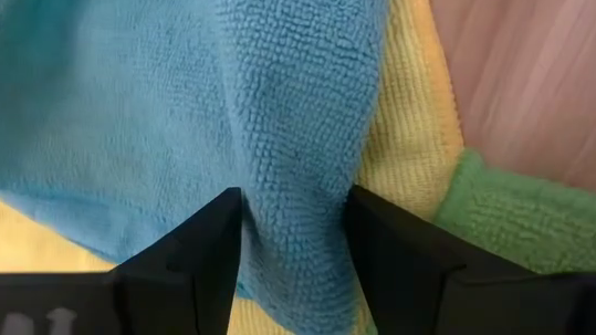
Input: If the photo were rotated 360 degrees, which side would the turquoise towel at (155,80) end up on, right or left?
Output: left
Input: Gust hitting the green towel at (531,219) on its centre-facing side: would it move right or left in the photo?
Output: right
